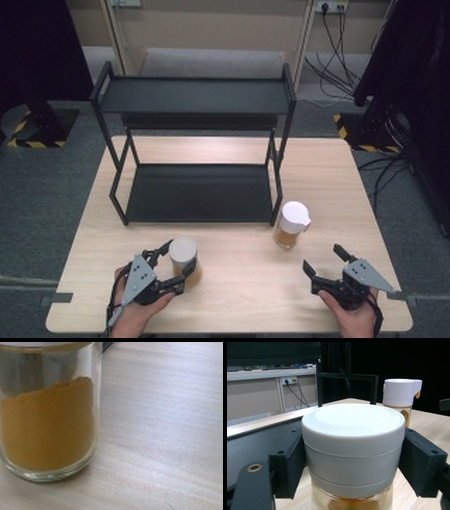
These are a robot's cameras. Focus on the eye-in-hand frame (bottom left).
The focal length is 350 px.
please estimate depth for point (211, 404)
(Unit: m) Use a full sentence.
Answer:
The depth of point (211, 404) is 0.318 m.
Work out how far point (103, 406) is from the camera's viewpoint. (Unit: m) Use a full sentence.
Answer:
Point (103, 406) has a depth from the camera of 0.305 m.
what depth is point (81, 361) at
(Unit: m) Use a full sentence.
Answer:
Measured from the camera, point (81, 361) is 0.182 m away.
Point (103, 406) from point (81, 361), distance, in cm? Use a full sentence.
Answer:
Taking depth into account, point (103, 406) and point (81, 361) are 12.4 cm apart.
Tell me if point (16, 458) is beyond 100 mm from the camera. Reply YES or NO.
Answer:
YES.
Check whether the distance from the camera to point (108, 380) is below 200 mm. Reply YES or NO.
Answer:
NO.
